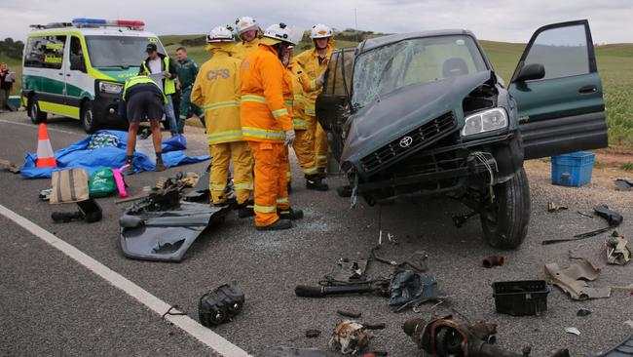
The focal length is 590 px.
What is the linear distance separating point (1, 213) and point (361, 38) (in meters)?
4.93

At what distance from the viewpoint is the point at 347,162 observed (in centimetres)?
463

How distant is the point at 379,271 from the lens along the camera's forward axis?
15.4 ft

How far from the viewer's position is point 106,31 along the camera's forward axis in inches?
534

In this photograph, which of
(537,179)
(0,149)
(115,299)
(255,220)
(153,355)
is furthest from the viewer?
(0,149)

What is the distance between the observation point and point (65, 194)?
7.37m

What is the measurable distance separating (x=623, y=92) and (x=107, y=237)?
839 inches

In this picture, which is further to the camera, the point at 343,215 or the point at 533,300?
the point at 343,215

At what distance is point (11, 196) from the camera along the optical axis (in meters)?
7.81

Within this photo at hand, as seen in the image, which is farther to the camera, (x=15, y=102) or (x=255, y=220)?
(x=15, y=102)

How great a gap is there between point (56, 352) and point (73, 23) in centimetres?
1233

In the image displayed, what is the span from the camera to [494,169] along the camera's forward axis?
436 cm

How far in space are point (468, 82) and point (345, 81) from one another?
6.38ft

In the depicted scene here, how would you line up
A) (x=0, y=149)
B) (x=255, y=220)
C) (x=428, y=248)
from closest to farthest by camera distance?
(x=428, y=248)
(x=255, y=220)
(x=0, y=149)

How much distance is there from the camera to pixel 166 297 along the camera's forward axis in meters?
4.34

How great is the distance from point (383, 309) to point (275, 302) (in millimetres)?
773

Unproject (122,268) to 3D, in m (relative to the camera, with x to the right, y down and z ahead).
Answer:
(-1.65, 0.77, 4.99)

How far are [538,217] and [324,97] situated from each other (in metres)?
2.77

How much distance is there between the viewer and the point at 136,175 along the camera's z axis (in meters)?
9.06

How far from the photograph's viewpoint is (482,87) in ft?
16.0

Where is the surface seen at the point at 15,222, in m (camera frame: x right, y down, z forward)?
(-3.34, 0.49, 6.50)

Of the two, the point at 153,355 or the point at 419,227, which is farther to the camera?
the point at 419,227

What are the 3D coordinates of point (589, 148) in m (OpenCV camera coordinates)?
(2.79, -0.30, 5.98)
